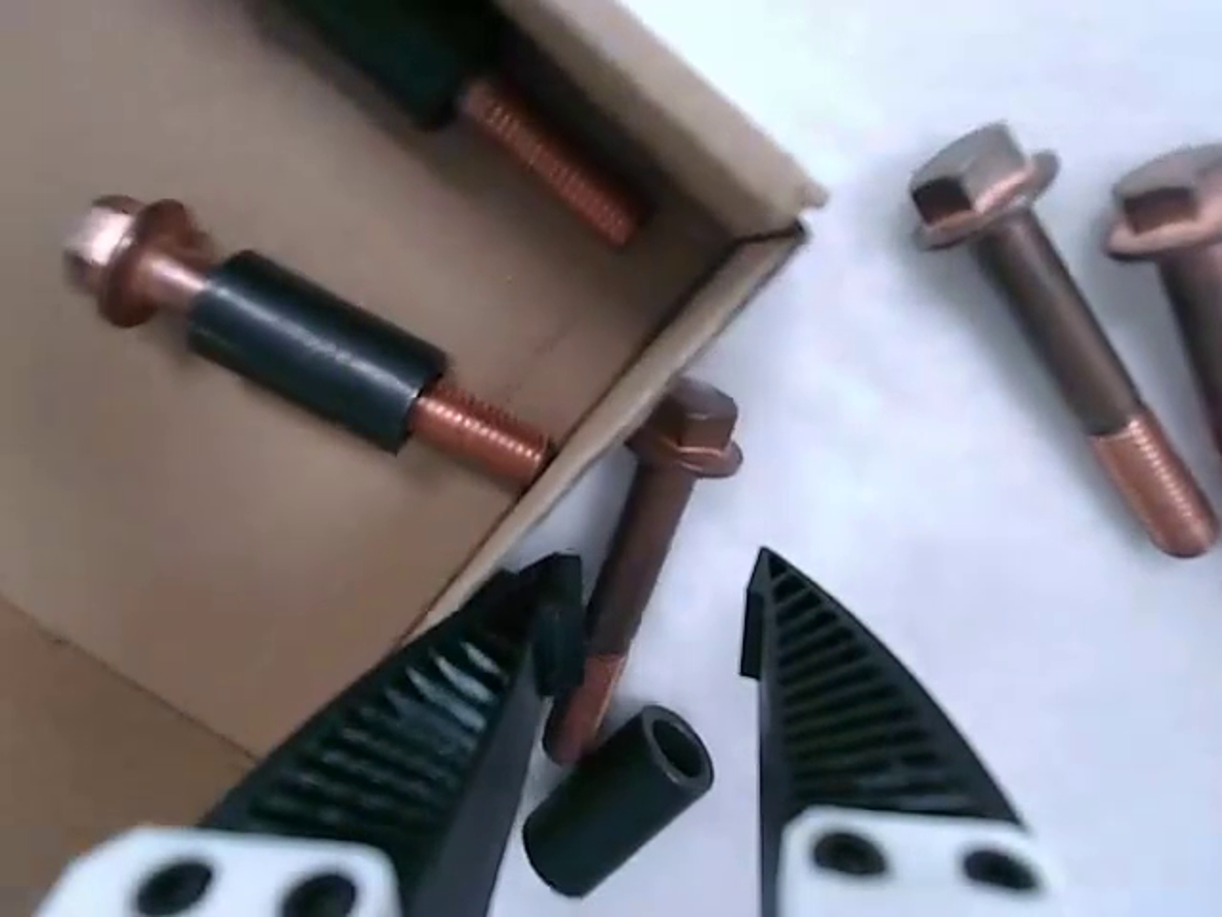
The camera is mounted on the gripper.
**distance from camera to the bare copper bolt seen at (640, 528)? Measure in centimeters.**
That's 14.7 cm.

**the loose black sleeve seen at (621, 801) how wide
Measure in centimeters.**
Looks like 1.9 cm.

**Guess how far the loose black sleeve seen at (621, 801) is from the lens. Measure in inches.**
Depth: 6.4 in.

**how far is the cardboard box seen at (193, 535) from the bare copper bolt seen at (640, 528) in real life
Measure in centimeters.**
Roughly 8.8 cm.

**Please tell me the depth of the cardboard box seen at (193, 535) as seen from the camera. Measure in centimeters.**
16.7 cm.

